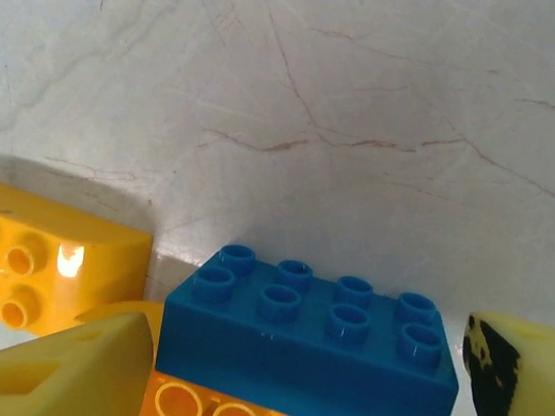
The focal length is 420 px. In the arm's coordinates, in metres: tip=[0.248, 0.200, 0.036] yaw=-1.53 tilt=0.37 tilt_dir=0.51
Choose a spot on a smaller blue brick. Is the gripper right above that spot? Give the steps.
Smaller blue brick: pixel (337, 355)
Where the gripper would land: (307, 334)
Gap right in the image: about 0.007 m
Gap up in the image: about 0.003 m
Image right, in the arm's axes = (cos(yaw), sin(yaw)) = (cos(-1.53), sin(-1.53)) = (0.041, -0.999)
Image up, in the arm's axes = (-sin(yaw), cos(yaw)) = (0.999, 0.041)
Move = gap right * image right + gap up * image up = 0.007 * (0.041, -0.999) + 0.003 * (0.999, 0.041) = (0.003, -0.007) m
Target = tip + move = (0.248, 0.200) + (0.003, -0.007) = (0.251, 0.193) m
Distance to move = sqrt(0.003^2 + (-0.007)^2) = 0.008 m
Lined up (within 0.02 m)? 0.008 < 0.02, so yes
